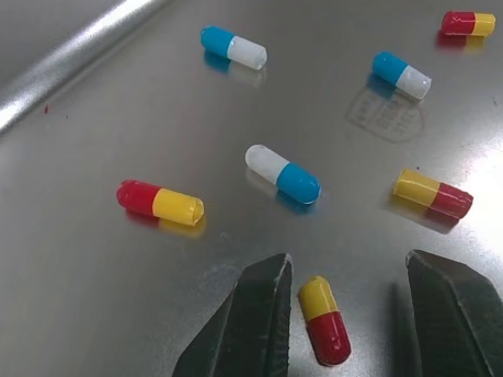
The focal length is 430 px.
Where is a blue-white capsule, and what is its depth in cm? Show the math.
Position in the image: (301, 185)
Edge pixels: (246, 151), (318, 196)
Size in pixels = sqrt((318 - 246)^2 + (196 - 151)^2) = 85 px
Real size: about 2.3 cm
Depth = focal length * real size / size in pixels = 430 * 2.3 / 85 = 11.6 cm
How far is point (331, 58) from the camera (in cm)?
14.0
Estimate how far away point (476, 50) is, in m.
0.15
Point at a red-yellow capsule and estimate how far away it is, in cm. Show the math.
Position in the image: (326, 328)
Edge pixels: (309, 280), (338, 363)
Size in pixels = sqrt((338 - 309)^2 + (363 - 280)^2) = 88 px
Real size: about 2.0 cm
Depth = focal length * real size / size in pixels = 430 * 2.0 / 88 = 9.8 cm
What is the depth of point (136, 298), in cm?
9.9
